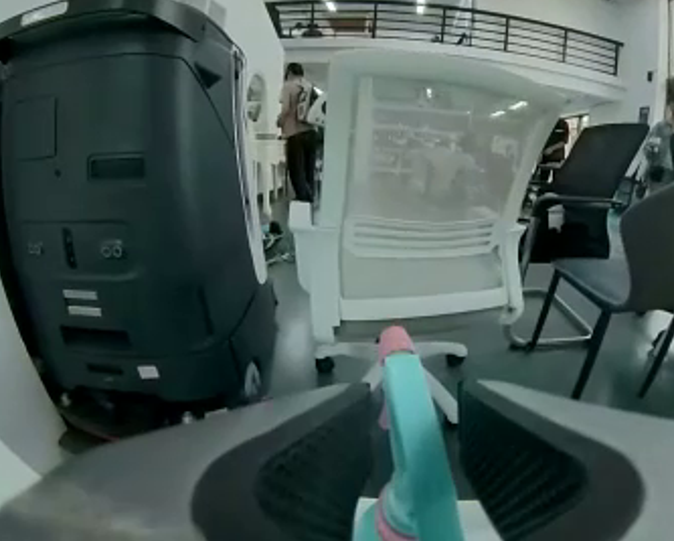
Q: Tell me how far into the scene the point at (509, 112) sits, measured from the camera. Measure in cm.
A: 42.4
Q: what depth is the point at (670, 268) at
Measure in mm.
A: 447
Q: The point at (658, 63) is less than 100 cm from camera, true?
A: no
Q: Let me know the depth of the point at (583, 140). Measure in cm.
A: 98.7
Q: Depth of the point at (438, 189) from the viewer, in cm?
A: 53.5
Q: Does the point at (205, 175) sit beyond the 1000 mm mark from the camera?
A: no
